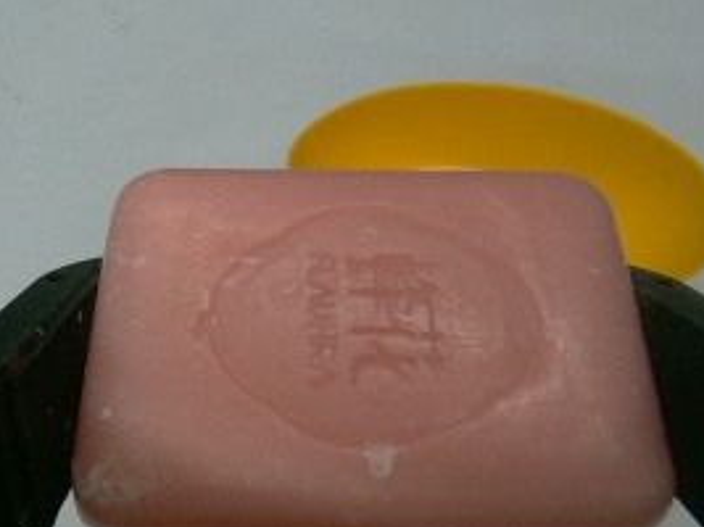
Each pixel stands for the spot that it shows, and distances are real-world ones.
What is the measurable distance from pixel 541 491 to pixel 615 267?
3.3cm

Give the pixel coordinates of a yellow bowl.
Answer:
(536, 162)

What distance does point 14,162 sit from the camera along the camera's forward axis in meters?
0.28

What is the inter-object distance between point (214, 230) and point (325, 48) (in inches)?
9.13

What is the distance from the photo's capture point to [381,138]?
20.2 cm

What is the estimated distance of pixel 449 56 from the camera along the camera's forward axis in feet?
0.90

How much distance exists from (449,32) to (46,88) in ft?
0.70

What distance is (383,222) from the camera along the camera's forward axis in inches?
3.16

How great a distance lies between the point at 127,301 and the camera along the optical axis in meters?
0.07

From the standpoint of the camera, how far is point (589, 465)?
70 millimetres

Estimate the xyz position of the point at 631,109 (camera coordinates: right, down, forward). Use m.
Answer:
(0.117, -0.065, 0.253)

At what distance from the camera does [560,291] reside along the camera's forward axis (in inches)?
3.10

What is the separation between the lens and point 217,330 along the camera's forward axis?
7.2 centimetres

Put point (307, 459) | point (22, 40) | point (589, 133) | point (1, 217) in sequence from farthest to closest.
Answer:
1. point (22, 40)
2. point (1, 217)
3. point (589, 133)
4. point (307, 459)

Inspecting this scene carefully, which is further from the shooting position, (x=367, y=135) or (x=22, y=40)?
(x=22, y=40)

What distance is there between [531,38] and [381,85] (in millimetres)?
73

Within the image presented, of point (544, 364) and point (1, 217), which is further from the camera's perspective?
point (1, 217)

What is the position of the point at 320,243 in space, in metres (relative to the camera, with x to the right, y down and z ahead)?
(-0.004, -0.003, 0.078)
